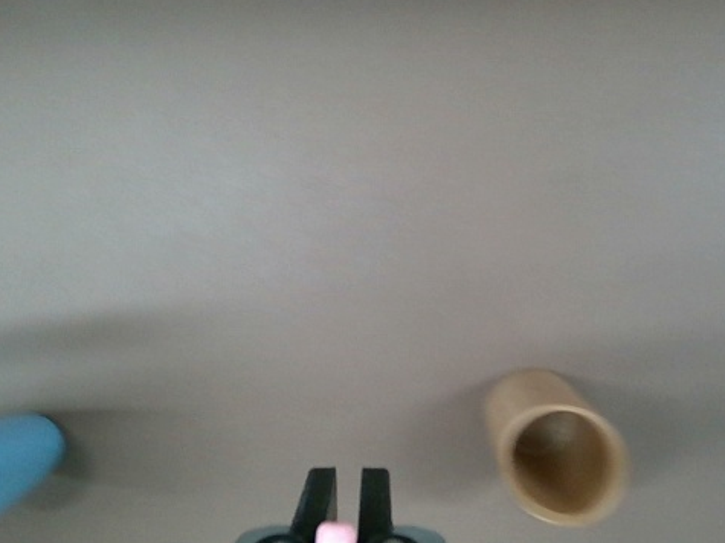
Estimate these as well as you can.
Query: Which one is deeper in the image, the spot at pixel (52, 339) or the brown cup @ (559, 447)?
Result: The spot at pixel (52, 339).
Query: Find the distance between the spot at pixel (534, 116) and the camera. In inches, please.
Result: ~19.2 inches.
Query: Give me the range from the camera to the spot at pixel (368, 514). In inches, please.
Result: ~5.2 inches.
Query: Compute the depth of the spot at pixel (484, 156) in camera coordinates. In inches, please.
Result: ~19.5 inches.
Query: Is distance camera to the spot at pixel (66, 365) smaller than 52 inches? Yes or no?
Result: Yes.
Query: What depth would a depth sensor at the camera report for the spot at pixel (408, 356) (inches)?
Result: ~20.1 inches.
